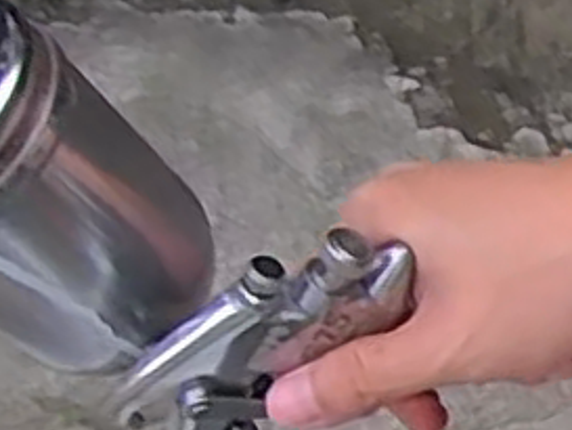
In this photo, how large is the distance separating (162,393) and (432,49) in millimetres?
1208

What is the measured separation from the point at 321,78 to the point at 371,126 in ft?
0.317

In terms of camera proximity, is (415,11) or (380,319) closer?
(380,319)

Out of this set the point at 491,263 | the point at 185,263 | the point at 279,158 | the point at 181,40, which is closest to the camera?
the point at 491,263

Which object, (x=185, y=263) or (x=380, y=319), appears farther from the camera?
(x=185, y=263)

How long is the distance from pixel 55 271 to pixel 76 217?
0.70 inches

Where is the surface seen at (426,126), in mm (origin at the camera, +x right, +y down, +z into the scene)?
(158, -99, 1431)

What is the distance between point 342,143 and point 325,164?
4.5 cm

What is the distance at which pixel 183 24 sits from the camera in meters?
1.574

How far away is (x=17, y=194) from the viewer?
35.1 cm

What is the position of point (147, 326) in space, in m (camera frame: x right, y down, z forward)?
(-0.043, 0.035, 0.405)

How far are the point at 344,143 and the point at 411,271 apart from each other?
1.055 metres

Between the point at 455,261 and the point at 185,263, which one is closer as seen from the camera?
the point at 455,261

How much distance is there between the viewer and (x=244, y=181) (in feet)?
4.561

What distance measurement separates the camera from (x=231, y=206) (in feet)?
4.457

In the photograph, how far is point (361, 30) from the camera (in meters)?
1.563

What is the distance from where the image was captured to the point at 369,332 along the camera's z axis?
0.380m

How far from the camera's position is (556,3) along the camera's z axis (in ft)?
5.302

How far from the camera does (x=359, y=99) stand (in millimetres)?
1468

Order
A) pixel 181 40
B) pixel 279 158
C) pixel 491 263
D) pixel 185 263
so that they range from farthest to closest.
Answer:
pixel 181 40 > pixel 279 158 > pixel 185 263 > pixel 491 263

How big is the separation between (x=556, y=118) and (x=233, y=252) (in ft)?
1.343

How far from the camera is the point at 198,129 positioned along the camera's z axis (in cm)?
144.8

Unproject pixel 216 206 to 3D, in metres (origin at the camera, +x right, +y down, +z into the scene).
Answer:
(-0.072, -0.009, 1.354)
